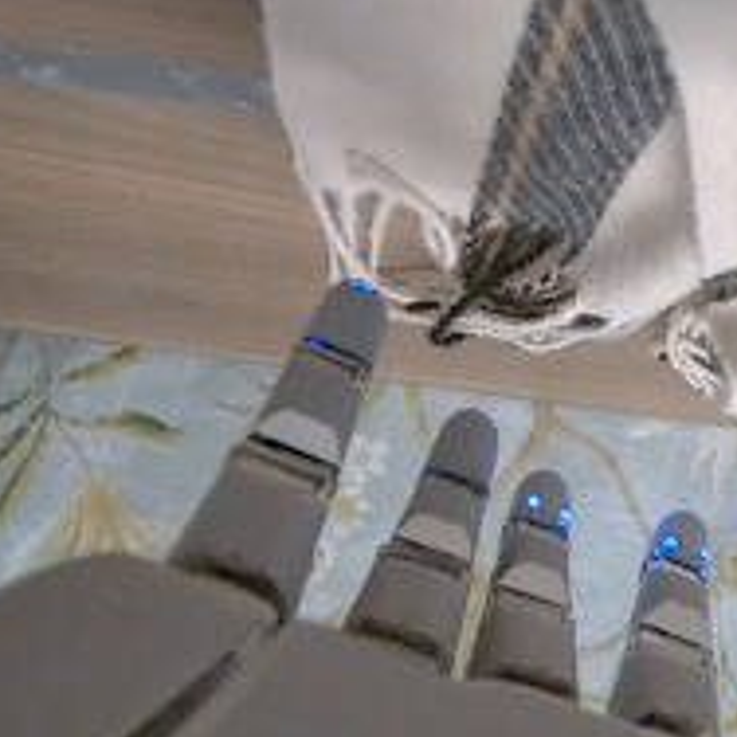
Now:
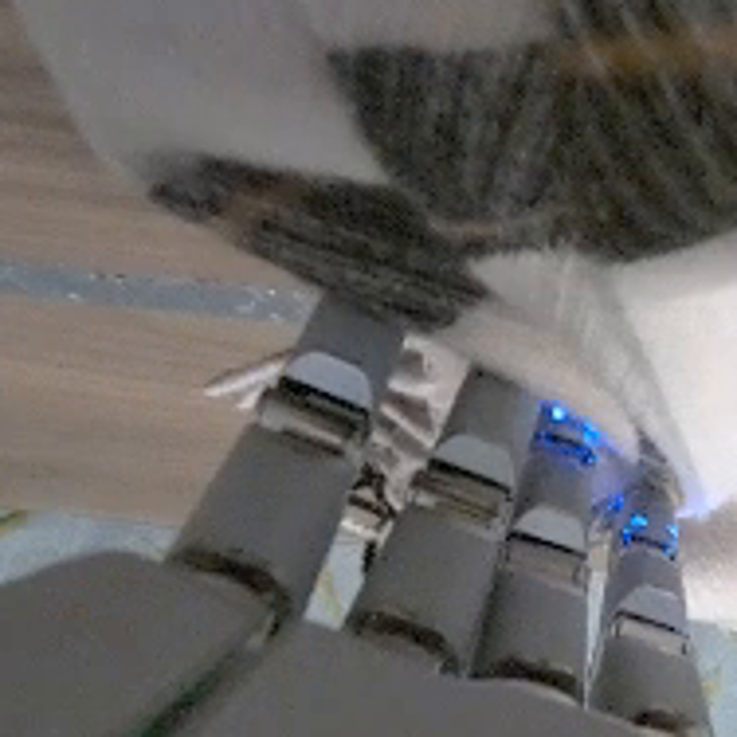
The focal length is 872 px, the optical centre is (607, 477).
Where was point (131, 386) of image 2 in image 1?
[272, 205]
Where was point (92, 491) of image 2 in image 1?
[208, 325]
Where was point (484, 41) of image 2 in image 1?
out of view
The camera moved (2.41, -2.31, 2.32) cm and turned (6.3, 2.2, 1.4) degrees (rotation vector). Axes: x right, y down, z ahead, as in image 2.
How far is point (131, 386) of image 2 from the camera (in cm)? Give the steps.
Match in image 1: (272, 205)
Lens distortion: small, but non-square pixels can throw off triangulation
Estimated depth ≈ 27.9 cm
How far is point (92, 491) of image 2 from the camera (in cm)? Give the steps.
Match in image 1: (208, 325)
Lens distortion: small, but non-square pixels can throw off triangulation
Estimated depth ≈ 40.4 cm
